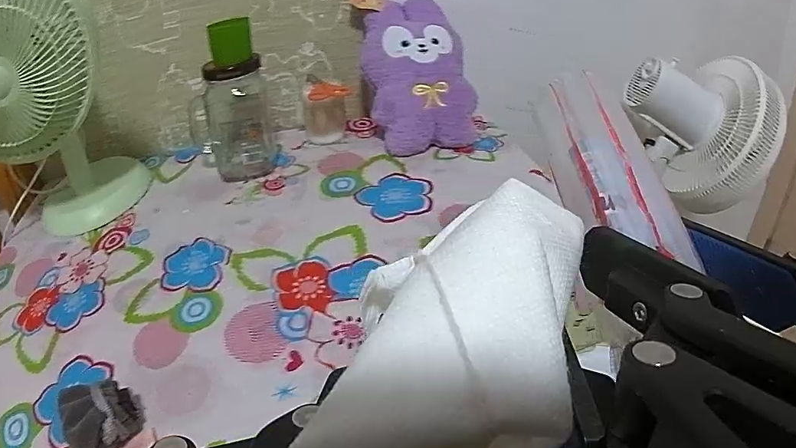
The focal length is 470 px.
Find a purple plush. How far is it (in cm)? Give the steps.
Location: (414, 51)
Edges: (372, 86), (463, 66)
Apparent span = √((463 − 372)² + (86 − 66)²) = 93 px
Real span ≈ 11.8 cm
Depth = focal length × real span / apparent span = 470 × 11.8 / 93 = 59.6 cm
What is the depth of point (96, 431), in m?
0.202
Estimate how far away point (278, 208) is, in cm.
47.0
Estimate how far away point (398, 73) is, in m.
0.557
